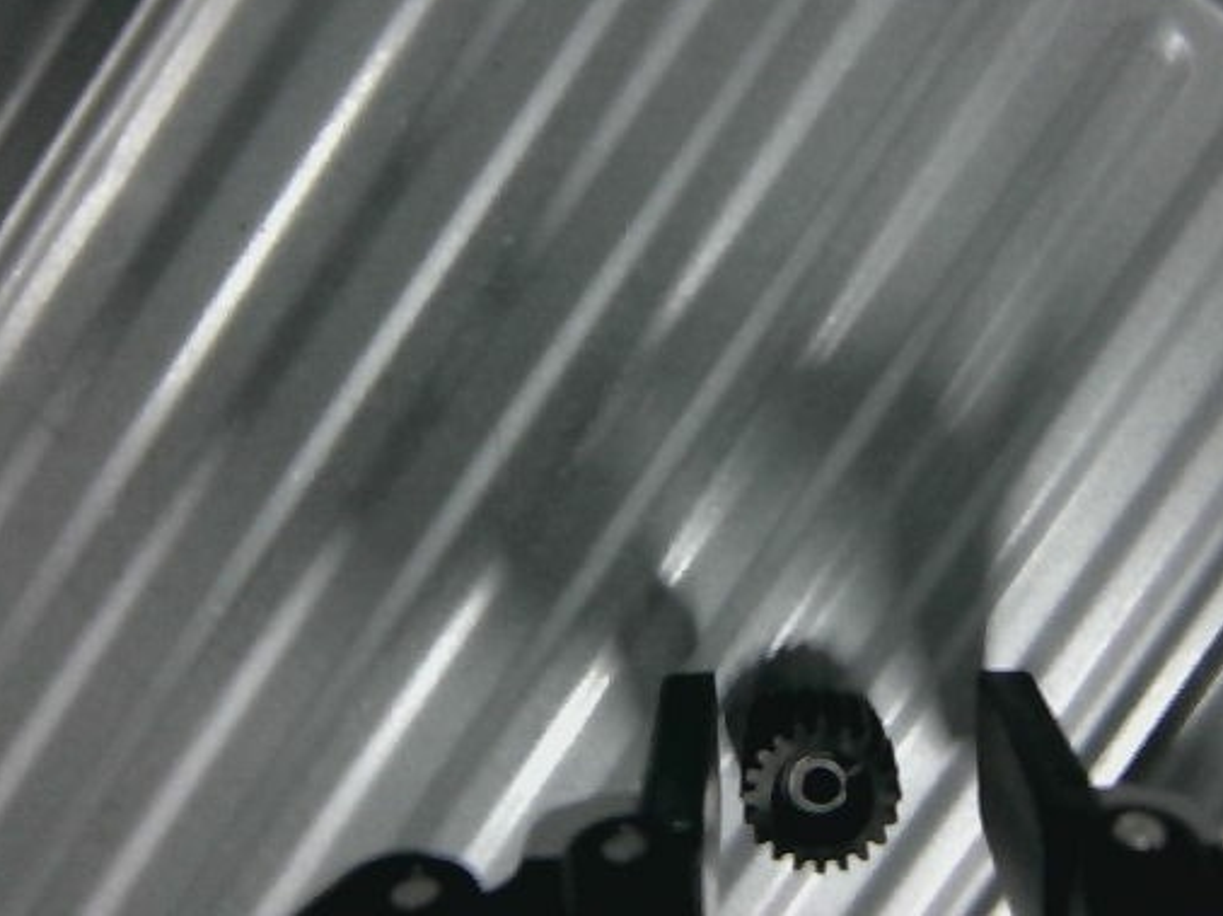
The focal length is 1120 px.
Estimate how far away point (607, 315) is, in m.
0.153
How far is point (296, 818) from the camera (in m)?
0.156
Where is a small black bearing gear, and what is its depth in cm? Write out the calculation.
Position in the image: (820, 772)
Opposite edges: (743, 781), (897, 781)
Size in the image = 897 - 743 = 154 px
Real size ≈ 2.0 cm
Depth = focal length * real size / size in the image = 1120 * 2.0 / 154 = 14.5 cm
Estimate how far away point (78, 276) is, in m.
0.147
